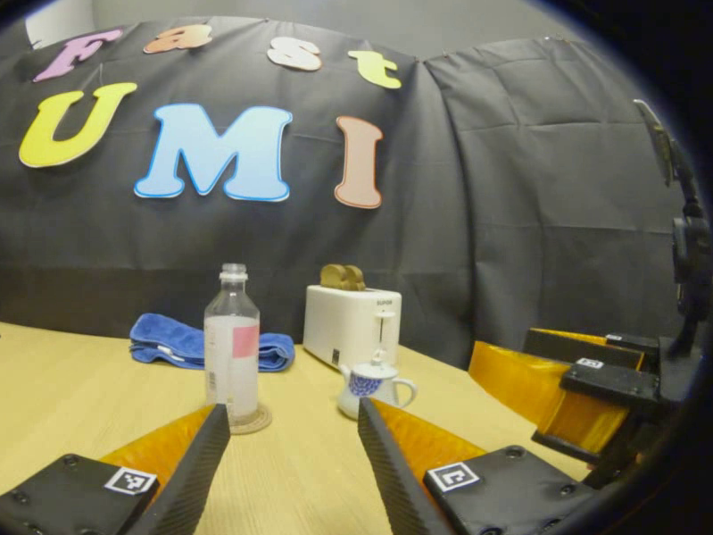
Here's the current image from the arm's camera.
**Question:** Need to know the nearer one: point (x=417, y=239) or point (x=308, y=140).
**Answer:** point (x=308, y=140)

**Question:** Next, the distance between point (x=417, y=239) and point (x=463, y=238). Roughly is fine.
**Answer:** 19 centimetres

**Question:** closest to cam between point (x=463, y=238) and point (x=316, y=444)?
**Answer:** point (x=316, y=444)

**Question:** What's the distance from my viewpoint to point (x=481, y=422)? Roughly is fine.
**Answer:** 33 centimetres

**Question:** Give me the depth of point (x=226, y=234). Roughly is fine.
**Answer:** 61 centimetres

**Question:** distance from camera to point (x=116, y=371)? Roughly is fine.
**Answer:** 33 centimetres

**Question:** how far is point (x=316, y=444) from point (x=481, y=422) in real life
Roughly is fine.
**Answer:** 24 centimetres

